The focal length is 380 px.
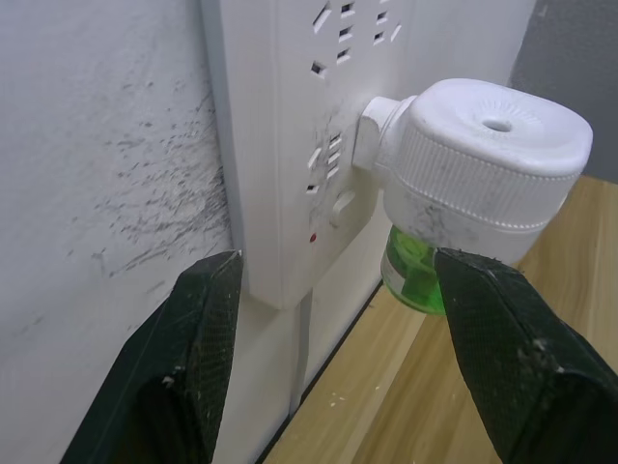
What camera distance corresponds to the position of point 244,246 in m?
0.140

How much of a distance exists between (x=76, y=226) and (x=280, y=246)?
0.063 meters

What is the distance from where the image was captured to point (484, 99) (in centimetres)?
12.2

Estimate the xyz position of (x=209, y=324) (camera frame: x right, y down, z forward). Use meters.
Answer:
(-0.018, 0.017, 0.069)

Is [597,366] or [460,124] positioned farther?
[460,124]

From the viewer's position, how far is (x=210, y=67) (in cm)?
10.1

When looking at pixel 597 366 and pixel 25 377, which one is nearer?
pixel 597 366

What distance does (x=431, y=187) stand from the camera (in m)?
0.113

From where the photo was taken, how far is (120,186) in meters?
0.103

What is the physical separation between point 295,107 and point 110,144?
0.050 metres

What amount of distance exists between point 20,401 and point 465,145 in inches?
5.52

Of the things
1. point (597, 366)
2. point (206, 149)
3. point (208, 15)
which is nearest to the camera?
point (597, 366)

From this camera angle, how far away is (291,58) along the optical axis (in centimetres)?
10.0

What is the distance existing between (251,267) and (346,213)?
4.9cm

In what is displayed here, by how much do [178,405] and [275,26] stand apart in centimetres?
8.4

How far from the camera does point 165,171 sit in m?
0.112

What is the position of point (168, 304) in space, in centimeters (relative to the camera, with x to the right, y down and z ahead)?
(-2.6, 1.3, 7.1)

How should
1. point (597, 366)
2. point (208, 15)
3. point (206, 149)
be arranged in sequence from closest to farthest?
point (597, 366) < point (208, 15) < point (206, 149)

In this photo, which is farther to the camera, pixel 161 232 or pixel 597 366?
pixel 161 232

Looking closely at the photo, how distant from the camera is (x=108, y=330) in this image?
121mm

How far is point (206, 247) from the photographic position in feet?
0.465

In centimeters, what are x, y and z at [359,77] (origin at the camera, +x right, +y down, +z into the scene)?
(1.7, -5.4, 13.2)

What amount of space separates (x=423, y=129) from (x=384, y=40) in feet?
0.157
